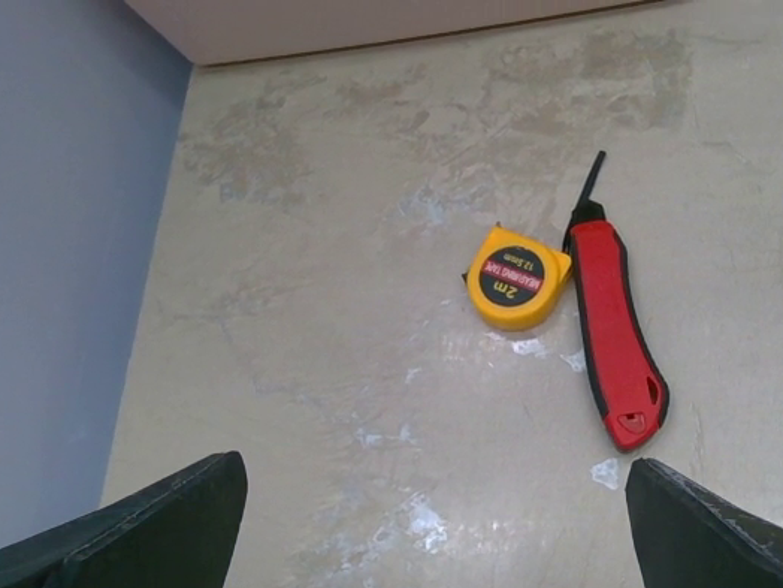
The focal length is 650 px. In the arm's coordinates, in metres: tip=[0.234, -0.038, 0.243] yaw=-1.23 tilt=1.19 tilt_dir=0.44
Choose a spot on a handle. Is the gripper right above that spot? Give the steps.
Handle: at (628, 385)
Spot straight below the gripper: (550, 539)
Offset right in the picture ≈ 0.049 m
Offset up in the picture ≈ 0.080 m
Picture right, in the arm's axes = (cos(yaw), sin(yaw)) = (cos(-1.23), sin(-1.23)) = (0.334, -0.942)
Picture up, in the arm's axes = (-sin(yaw), cos(yaw)) = (0.942, 0.334)
Move = offset right × picture right + offset up × picture up = 0.049 × (0.334, -0.942) + 0.080 × (0.942, 0.334) = (0.092, -0.019) m
Target = tip + move = (0.234, -0.038) + (0.092, -0.019) = (0.326, -0.057) m
Distance to move = √(0.092² + (-0.019)²) = 0.094 m
Lined up (within 0.02 m)? 0.094 ≥ 0.02, so no
